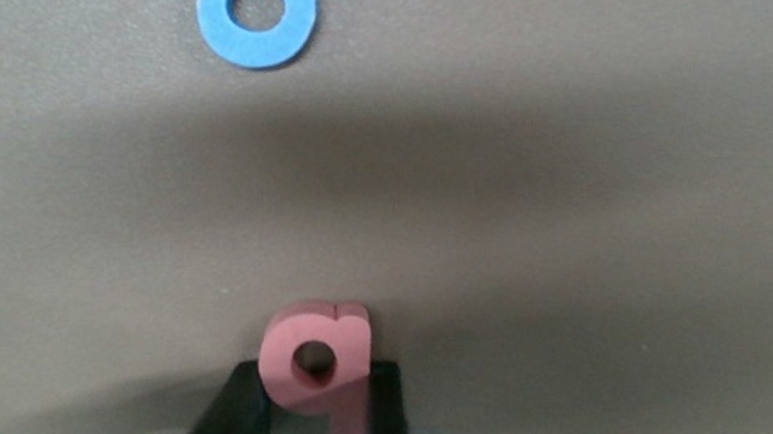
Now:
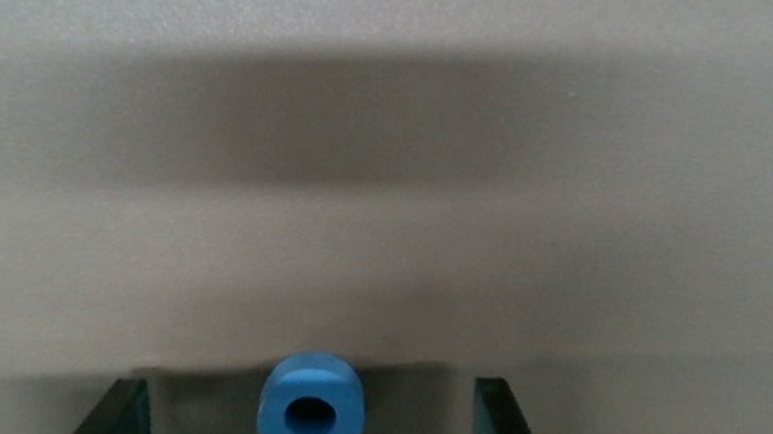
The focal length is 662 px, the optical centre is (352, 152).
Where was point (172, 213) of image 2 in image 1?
out of view
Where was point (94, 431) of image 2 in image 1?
on the gripper
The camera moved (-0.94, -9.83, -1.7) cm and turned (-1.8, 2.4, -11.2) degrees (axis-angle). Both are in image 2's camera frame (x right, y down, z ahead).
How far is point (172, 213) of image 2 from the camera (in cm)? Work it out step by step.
Same point in image 1: out of view, so can't triangulate
Estimated depth ~ 14.7 cm
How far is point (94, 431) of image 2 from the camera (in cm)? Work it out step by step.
Same point in image 1: it moves with the camera, so can't triangulate
Estimated depth ~ 12.7 cm
